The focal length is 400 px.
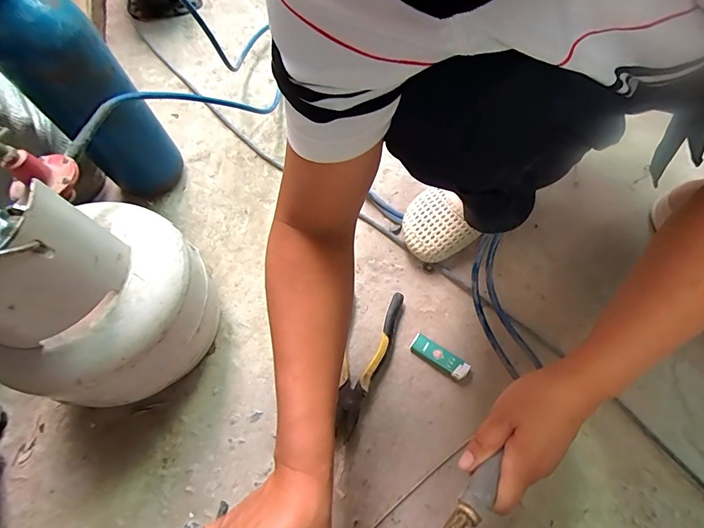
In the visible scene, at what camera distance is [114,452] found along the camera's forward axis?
495mm

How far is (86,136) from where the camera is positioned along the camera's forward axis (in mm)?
412

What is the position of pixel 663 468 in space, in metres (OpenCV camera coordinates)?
(0.378, 0.248, 0.455)

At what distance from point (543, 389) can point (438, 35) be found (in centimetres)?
27.2

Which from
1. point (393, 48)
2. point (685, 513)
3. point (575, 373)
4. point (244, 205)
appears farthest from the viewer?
point (244, 205)

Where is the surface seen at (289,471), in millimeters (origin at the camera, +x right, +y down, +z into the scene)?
(-48, 163, 318)

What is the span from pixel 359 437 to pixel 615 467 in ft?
1.033

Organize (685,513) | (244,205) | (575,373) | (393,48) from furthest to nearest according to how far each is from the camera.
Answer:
(244,205) → (685,513) → (575,373) → (393,48)

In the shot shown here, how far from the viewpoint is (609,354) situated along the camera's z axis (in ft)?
0.963

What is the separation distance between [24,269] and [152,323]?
0.382 feet

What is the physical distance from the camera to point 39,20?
419 millimetres

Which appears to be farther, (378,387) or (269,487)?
(378,387)

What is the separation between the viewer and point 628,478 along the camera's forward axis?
1.492ft

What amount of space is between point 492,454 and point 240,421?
0.305 m

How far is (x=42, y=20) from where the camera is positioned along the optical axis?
42.0cm

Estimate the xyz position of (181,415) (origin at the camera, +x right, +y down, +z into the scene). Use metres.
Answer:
(-0.204, 0.184, 0.501)

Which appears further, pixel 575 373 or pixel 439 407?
pixel 439 407

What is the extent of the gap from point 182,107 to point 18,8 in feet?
1.121

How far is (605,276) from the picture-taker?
1.869 feet

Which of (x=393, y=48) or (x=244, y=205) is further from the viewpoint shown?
(x=244, y=205)

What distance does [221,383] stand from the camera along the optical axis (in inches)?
20.43

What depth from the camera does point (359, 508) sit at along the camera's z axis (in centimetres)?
45.4

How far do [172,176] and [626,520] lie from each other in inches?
30.39
